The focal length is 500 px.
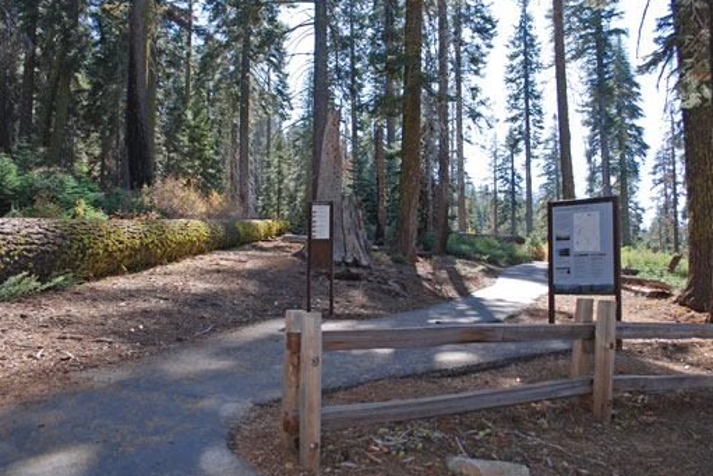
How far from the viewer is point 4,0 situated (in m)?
21.4

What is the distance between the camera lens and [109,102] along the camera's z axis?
29380mm

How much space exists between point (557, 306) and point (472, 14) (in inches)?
879

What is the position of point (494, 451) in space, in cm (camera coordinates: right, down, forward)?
(109, 169, 391)

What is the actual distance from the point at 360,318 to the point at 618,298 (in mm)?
3942

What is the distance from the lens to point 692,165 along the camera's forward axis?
982 centimetres

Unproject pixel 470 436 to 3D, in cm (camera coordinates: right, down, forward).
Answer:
(96, 166, 415)

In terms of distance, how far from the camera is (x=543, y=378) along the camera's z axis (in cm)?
561

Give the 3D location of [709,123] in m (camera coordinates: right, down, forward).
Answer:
(6.95, -2.25, 9.71)

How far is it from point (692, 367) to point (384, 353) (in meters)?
4.14

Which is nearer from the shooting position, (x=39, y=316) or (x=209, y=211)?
(x=39, y=316)

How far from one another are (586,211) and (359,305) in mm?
4360

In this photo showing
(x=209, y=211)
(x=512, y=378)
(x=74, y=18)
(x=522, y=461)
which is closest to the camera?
(x=522, y=461)

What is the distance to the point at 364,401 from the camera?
4.67 meters

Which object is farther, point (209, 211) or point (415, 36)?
point (209, 211)

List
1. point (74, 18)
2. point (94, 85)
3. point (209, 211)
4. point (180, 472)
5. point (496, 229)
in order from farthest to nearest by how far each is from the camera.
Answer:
point (496, 229) > point (94, 85) > point (74, 18) > point (209, 211) > point (180, 472)

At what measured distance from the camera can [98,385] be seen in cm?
470

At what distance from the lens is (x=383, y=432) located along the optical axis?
4077 mm

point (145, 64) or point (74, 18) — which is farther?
point (74, 18)

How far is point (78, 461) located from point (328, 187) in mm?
9392

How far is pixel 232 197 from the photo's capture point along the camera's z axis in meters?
23.8

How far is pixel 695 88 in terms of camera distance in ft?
30.9

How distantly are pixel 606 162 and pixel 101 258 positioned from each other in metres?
35.4
